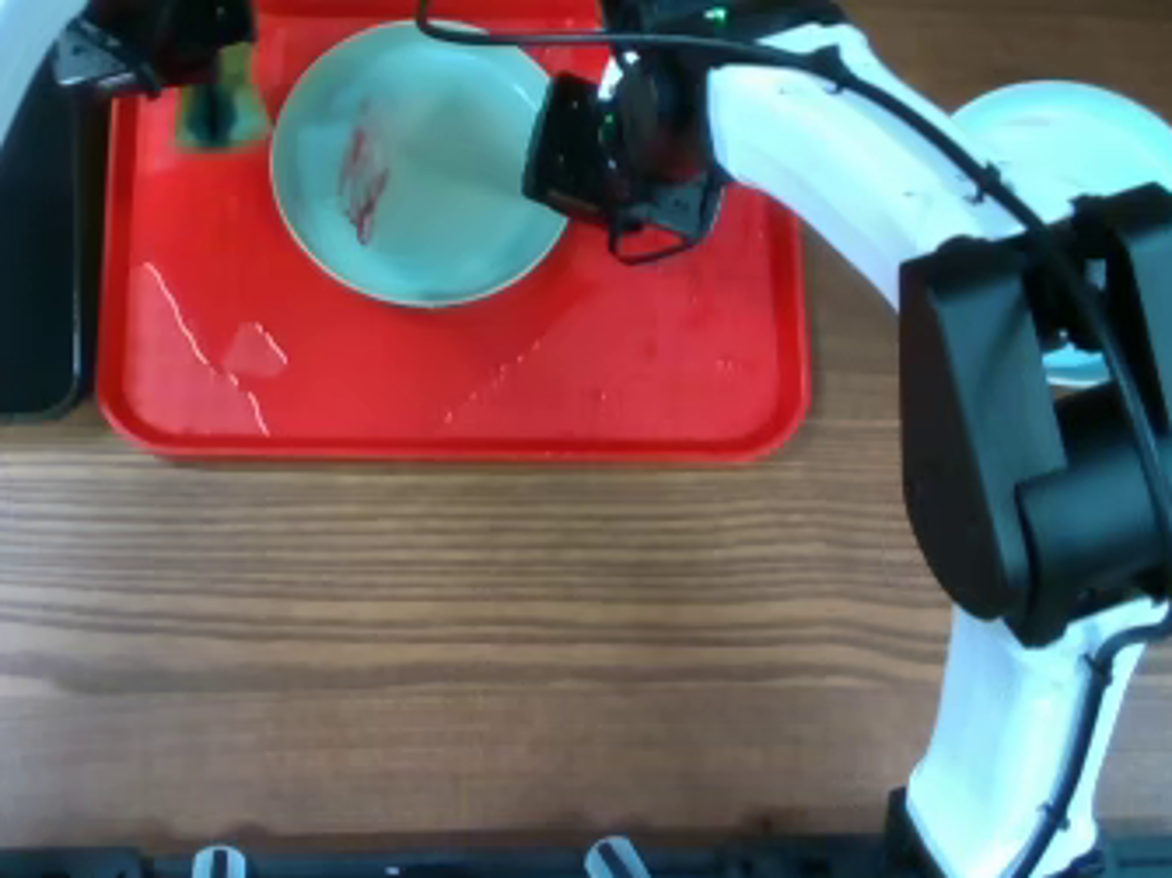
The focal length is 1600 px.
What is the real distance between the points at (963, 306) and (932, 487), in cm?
7.4
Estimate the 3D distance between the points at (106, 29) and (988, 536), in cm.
44.7
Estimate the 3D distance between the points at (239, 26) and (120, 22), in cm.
6.0
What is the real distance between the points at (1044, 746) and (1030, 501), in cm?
14.2
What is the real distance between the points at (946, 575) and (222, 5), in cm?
42.2
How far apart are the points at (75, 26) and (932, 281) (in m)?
0.45
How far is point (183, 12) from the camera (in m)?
0.76
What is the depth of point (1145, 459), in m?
0.51
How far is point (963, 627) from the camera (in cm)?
58.9
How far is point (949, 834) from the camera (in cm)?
66.4
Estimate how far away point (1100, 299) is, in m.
0.54
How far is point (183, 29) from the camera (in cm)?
76.7
